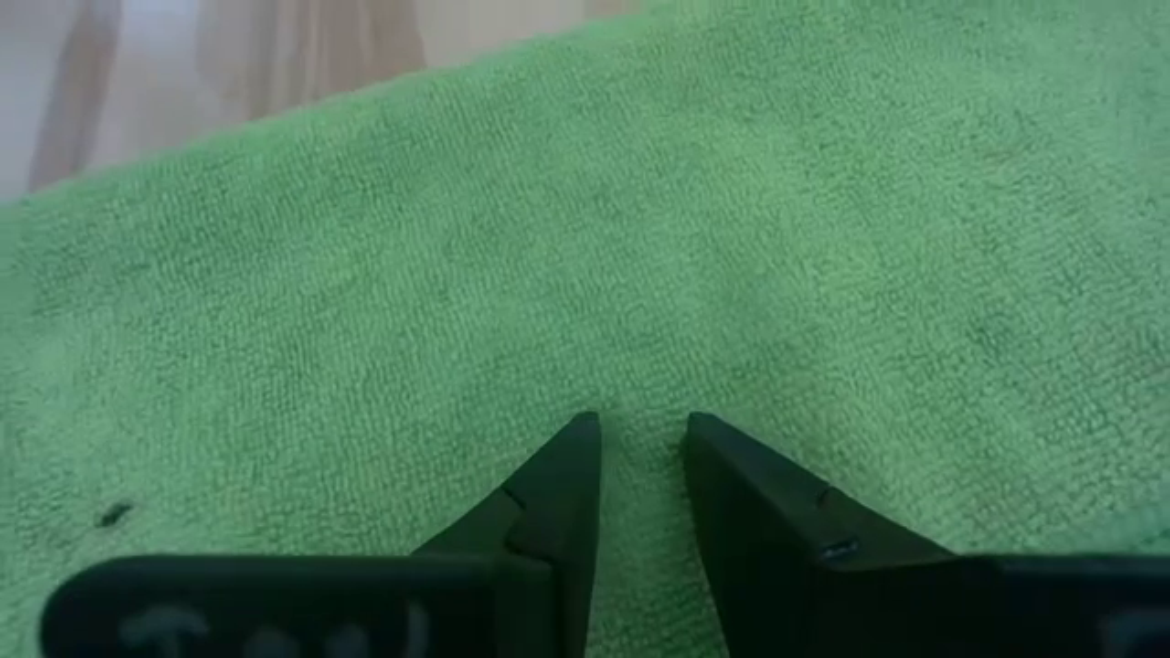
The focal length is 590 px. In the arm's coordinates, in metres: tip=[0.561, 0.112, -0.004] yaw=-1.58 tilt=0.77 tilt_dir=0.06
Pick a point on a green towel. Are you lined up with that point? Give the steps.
Green towel: at (790, 212)
Where the gripper would land if lowered vertically: (644, 432)
Gap right in the image: about 0.033 m
Gap up in the image: about 0.045 m
Image right, in the arm's axes = (cos(yaw), sin(yaw)) = (cos(-1.58), sin(-1.58)) = (-0.009, -1.000)
Image up, in the arm's axes = (-sin(yaw), cos(yaw)) = (1.000, -0.009)
Move = gap right * image right + gap up * image up = 0.033 * (-0.009, -1.000) + 0.045 * (1.000, -0.009) = (0.045, -0.033) m
Goal = tip + move = (0.561, 0.112) + (0.045, -0.033) = (0.606, 0.079) m
Length of the move = sqrt(0.045^2 + (-0.033)^2) = 0.056 m
Lined up (within 0.02 m)? 0.056 >= 0.02, so no
